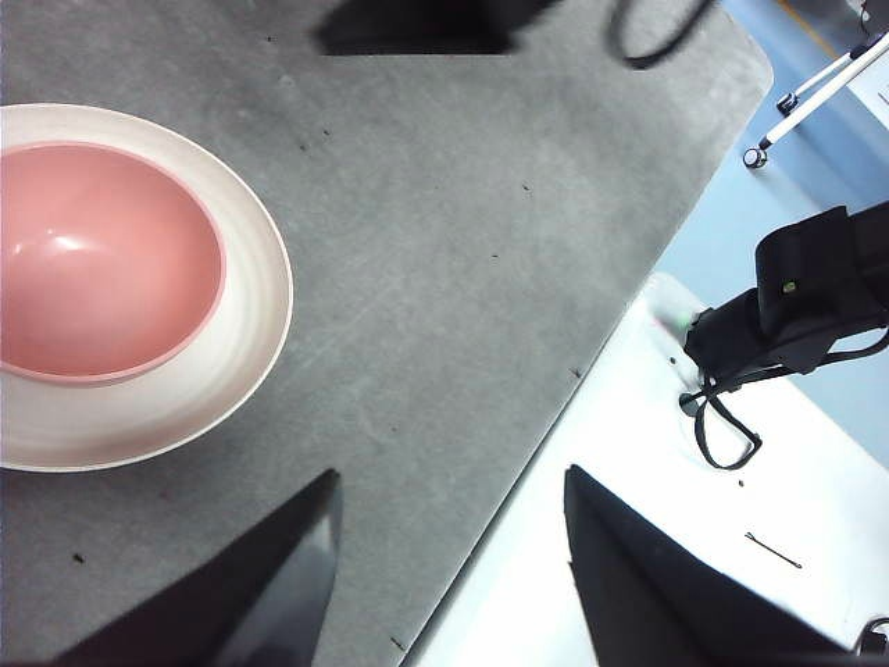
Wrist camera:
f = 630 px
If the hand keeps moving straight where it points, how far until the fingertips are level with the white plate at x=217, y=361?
Estimated 16.1cm.

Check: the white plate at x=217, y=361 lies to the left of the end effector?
Yes.

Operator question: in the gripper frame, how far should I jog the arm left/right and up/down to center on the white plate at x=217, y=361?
The gripper should go 11.0cm to the left and 4.2cm down.

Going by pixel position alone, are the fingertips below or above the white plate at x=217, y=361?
The fingertips appear below the white plate at x=217, y=361 in the photo.

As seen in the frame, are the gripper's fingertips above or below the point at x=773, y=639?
The gripper's fingertips appear above the point at x=773, y=639 in the frame.

